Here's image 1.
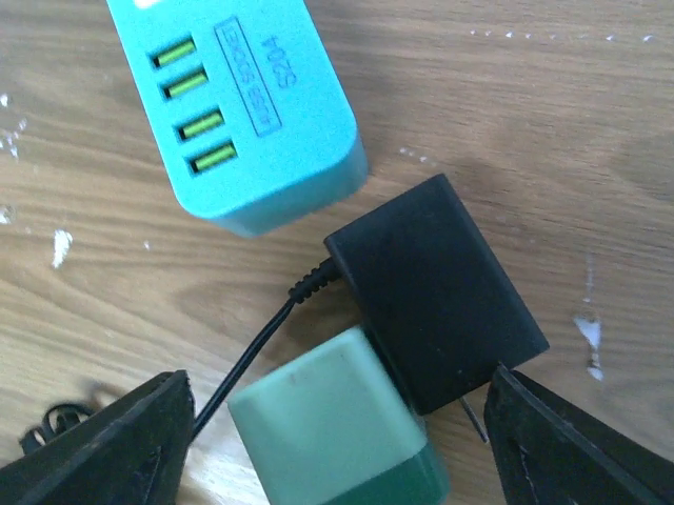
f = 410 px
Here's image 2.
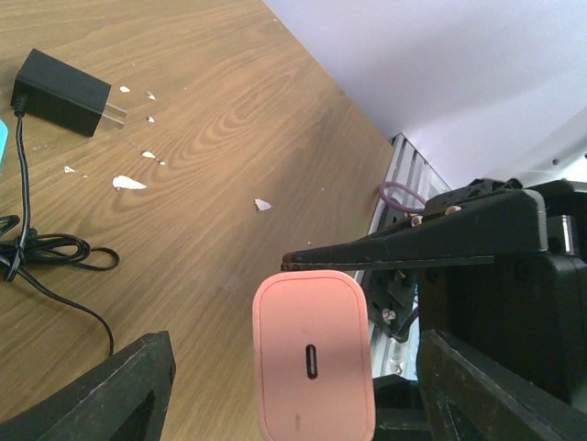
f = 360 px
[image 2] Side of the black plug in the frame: left.
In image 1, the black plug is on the right.
